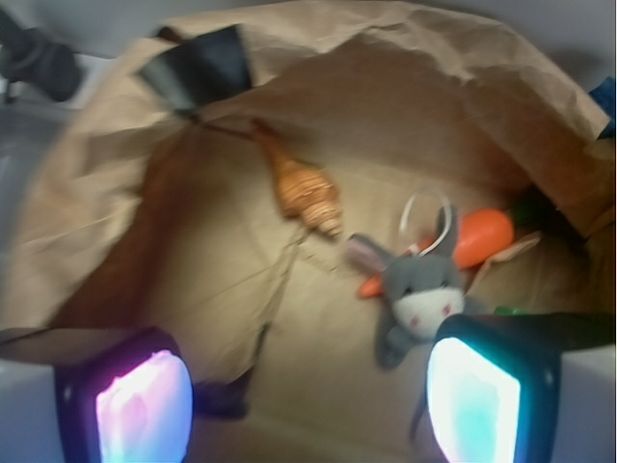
> From this vantage point, how far off is the brown paper bag at (405, 87)? Answer in a sentence.
Seen from the camera, the brown paper bag at (405, 87) lies at a depth of 16 cm.
> How far off is the brown paper bag at (405, 87) from the orange carrot toy at (472, 235)? Answer in a sentence.
Taking depth into account, the orange carrot toy at (472, 235) and the brown paper bag at (405, 87) are 9 cm apart.
> Is the orange carrot toy at (472, 235) less than 10 cm out from the lens?
No
> How far from the camera would you say the point at (191, 220) is? Answer in a sentence.
From the viewpoint of this photo, the point at (191, 220) is 20 cm away.
> Find the distance between the point at (251, 241) and the camera. Answer in a sentence.
The point at (251, 241) is at a depth of 20 cm.
> For this image, determine the depth of the point at (320, 125). Answer in a sentence.
By my estimate, the point at (320, 125) is 20 cm from the camera.
